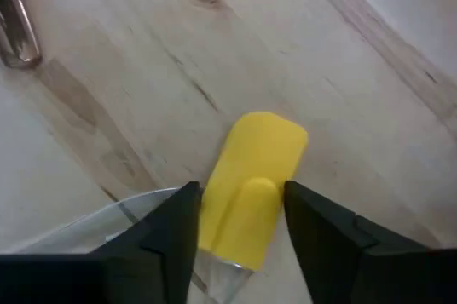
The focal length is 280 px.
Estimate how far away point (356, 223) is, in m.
0.072
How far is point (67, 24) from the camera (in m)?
0.085
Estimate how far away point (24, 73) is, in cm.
8.6
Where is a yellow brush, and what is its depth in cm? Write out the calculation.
Pixel: (266, 142)
Edges: (221, 257), (275, 115)
Apparent size = √((275 − 221)² + (257 − 115)²) = 152 px
Physical size ≈ 5.2 cm
Distance from the camera = focal length × physical size / apparent size = 280 × 5.2 / 152 = 9.6 cm
